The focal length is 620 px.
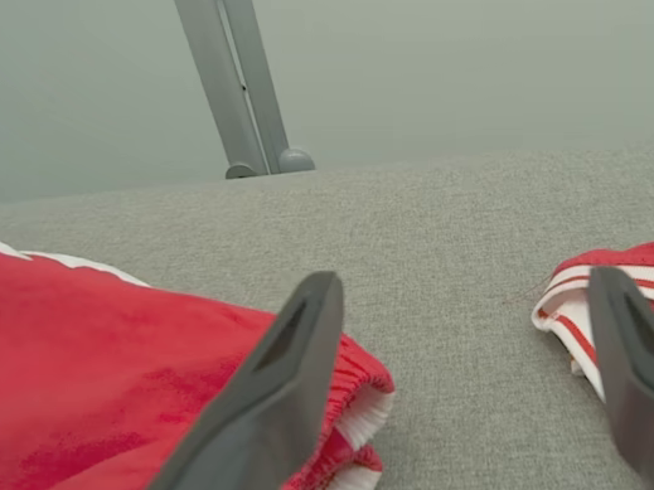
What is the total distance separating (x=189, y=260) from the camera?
1.099 feet

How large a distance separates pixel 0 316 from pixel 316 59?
480 millimetres

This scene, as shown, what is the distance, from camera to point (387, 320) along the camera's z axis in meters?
0.26

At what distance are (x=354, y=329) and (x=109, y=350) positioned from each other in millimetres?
91

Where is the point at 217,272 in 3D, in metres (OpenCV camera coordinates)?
(-0.052, 0.014, 0.318)

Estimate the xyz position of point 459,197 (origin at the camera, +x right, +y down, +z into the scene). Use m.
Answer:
(0.075, -0.027, 0.347)

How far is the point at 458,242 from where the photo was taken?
11.92 inches

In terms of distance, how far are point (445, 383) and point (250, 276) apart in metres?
0.12

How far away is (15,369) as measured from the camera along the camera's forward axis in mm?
246

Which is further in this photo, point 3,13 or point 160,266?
point 3,13

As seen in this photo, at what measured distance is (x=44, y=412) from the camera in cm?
20.4

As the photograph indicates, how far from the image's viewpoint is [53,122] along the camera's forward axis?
0.74 metres

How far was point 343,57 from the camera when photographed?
0.67 m

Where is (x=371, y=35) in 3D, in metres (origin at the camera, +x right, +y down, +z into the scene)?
(0.047, -0.220, 0.653)

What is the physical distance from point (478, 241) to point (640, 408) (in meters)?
0.23

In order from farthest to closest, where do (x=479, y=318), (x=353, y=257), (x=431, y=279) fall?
(x=353, y=257)
(x=431, y=279)
(x=479, y=318)

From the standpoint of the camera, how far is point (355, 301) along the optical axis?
277 mm

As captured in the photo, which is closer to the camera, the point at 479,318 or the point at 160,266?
the point at 479,318

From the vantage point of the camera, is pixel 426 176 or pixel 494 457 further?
pixel 426 176

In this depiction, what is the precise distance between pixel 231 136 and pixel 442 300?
1.685 feet

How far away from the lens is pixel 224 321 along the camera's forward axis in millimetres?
233

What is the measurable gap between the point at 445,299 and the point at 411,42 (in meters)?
0.45

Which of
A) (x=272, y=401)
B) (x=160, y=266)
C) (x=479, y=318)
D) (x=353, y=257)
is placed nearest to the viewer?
(x=272, y=401)
